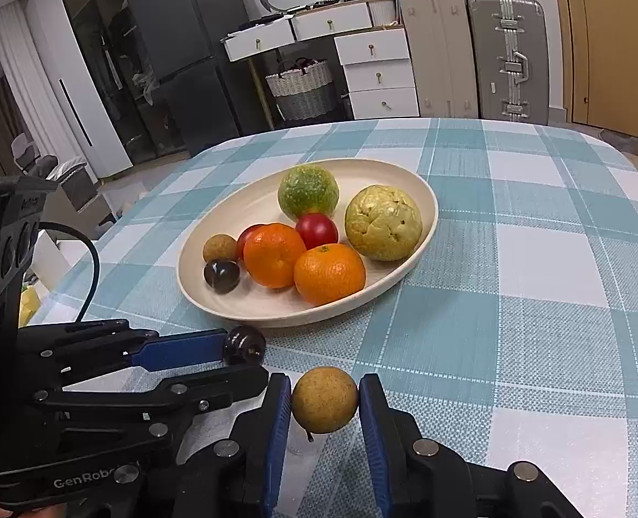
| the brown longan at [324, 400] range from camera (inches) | 4.2 |
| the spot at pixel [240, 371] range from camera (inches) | 5.9 |
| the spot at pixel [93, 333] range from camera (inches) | 6.1 |
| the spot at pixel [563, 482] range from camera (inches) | 3.4 |
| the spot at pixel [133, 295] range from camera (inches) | 10.8 |
